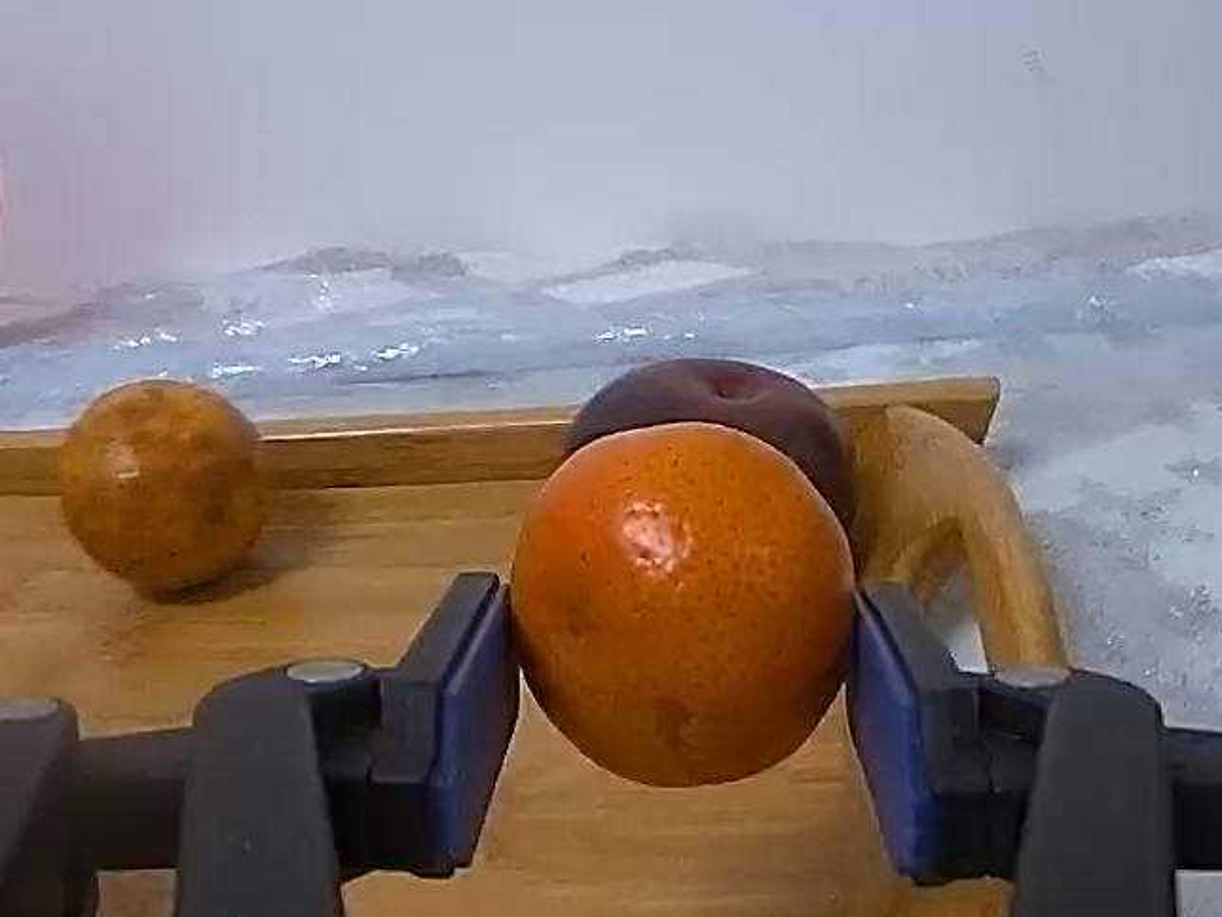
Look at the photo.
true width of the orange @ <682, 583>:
3.3 centimeters.
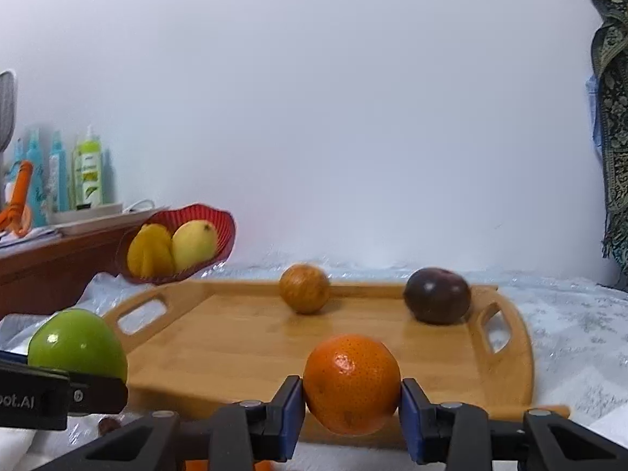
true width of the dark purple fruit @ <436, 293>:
6.3 centimeters.
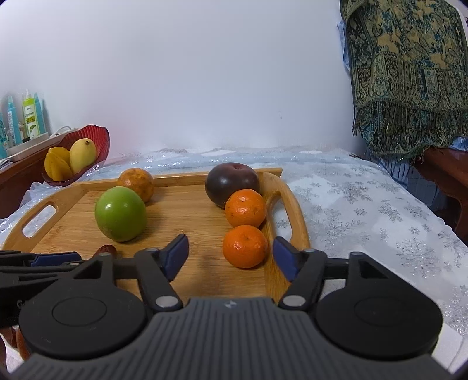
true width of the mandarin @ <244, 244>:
3.7 centimeters.
